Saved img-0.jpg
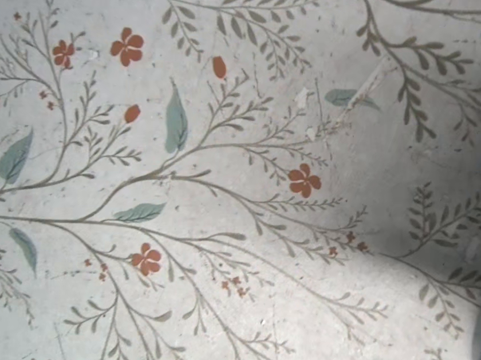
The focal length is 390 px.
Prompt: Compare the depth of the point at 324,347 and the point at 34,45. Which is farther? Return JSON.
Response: {"value": "point at 34,45"}

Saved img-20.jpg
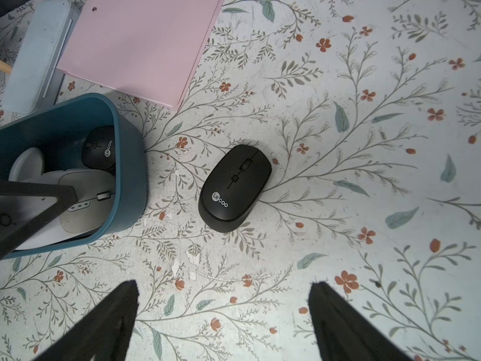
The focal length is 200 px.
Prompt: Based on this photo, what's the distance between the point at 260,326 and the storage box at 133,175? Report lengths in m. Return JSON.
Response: {"value_m": 0.207}

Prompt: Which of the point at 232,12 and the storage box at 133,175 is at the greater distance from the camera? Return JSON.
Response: {"value": "point at 232,12"}

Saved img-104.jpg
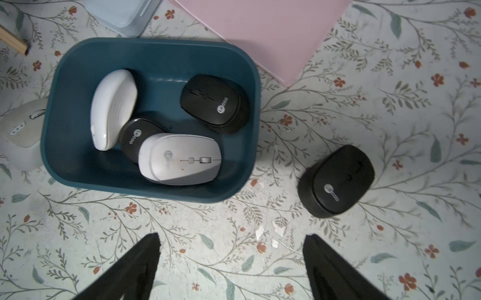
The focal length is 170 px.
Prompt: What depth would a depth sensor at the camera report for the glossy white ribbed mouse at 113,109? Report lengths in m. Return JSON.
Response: {"value_m": 0.215}

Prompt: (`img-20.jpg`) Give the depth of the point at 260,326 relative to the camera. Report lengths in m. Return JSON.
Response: {"value_m": 0.216}

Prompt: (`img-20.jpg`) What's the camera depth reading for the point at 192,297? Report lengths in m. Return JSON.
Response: {"value_m": 0.234}

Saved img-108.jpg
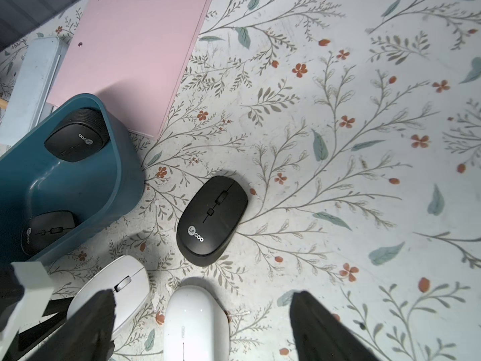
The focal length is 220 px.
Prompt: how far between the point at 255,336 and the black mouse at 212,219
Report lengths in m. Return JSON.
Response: {"value_m": 0.117}

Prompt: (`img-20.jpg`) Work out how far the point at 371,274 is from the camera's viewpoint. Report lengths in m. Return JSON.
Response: {"value_m": 0.206}

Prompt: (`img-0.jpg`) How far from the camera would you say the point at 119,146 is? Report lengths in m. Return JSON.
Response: {"value_m": 0.209}

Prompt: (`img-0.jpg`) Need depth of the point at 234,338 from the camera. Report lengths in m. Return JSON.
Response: {"value_m": 0.185}

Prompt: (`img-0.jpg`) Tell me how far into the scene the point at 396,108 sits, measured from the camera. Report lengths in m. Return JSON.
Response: {"value_m": 0.153}

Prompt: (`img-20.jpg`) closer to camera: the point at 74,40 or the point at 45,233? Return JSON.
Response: {"value": "point at 45,233"}

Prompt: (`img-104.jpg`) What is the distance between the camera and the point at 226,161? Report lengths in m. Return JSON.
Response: {"value_m": 0.237}

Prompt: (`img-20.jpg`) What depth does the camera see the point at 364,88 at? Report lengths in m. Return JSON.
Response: {"value_m": 0.235}

